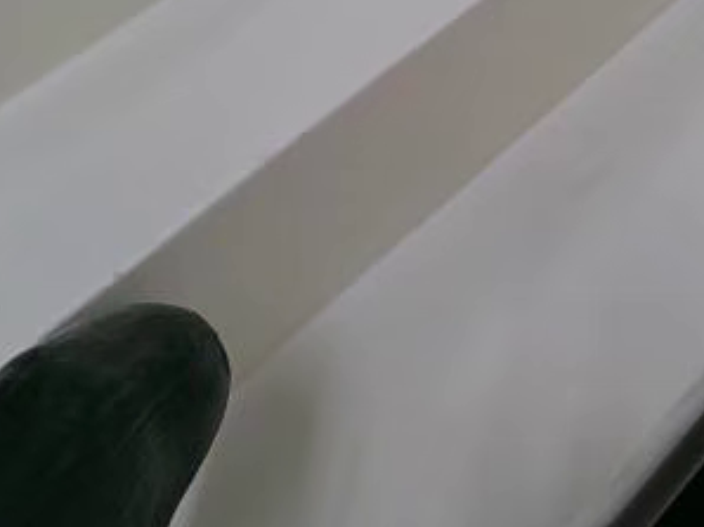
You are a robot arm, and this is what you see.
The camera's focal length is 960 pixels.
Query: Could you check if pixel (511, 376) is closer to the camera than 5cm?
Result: no
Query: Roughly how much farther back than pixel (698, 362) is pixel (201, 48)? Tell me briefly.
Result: Around 6.6cm deeper.
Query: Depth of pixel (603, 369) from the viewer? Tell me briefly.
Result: Approximately 10.5cm.
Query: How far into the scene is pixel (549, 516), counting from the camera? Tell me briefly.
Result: That's 9.6cm.
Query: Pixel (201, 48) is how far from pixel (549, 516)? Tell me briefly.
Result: Straight line: 10.5cm.
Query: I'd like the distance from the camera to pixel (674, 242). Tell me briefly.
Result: Maybe 11.3cm.
